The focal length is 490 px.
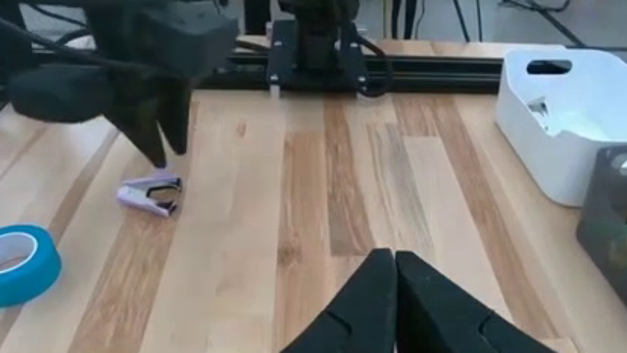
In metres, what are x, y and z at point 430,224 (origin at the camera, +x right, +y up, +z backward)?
(0.105, -0.043, -0.435)

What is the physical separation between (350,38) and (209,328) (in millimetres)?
432

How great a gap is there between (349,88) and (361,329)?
0.569 metres

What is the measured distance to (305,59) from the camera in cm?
61.6

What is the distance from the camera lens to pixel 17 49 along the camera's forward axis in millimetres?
602

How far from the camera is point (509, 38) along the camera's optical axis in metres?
3.005

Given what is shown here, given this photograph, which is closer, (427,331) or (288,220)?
(427,331)

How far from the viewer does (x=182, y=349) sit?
0.333m

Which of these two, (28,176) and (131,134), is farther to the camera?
(28,176)

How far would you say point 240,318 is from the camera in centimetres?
35.4

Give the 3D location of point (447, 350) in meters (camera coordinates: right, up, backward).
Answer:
(0.018, -0.023, -0.064)

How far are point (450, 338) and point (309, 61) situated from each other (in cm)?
57.5

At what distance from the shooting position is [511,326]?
0.068 meters

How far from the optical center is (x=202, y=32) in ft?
1.162

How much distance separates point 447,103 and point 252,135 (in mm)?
250

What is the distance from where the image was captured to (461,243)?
1.369 ft

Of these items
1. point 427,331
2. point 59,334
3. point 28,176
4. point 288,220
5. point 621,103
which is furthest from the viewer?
point 621,103

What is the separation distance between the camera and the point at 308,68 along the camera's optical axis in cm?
62.1

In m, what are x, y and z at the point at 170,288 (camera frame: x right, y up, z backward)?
(-0.106, -0.084, -0.375)

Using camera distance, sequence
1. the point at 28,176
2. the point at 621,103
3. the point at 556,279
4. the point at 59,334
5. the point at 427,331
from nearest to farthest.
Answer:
the point at 427,331 < the point at 59,334 < the point at 556,279 < the point at 28,176 < the point at 621,103

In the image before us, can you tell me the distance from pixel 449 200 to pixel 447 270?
0.091m

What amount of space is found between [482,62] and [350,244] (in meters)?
0.388

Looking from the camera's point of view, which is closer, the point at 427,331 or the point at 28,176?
the point at 427,331
